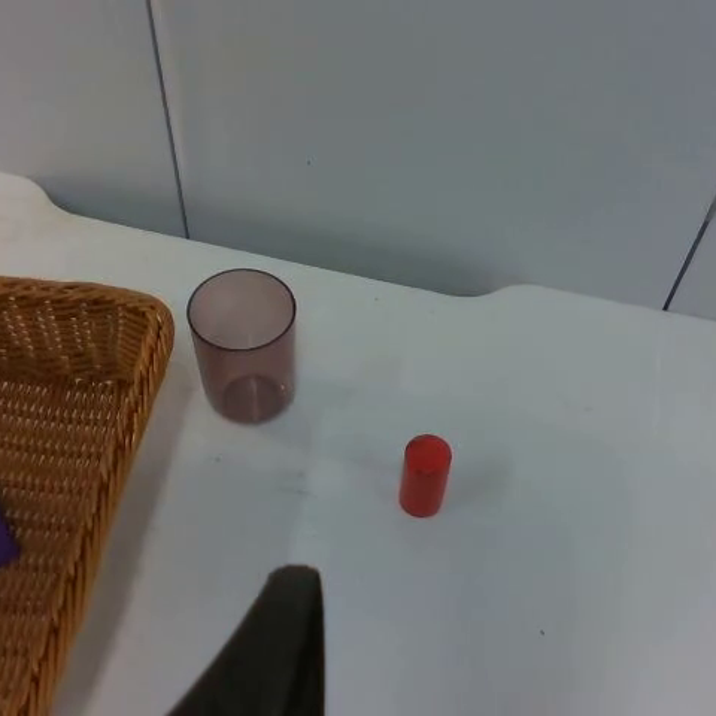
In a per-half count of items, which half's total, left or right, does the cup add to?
left
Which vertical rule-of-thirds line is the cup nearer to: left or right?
left
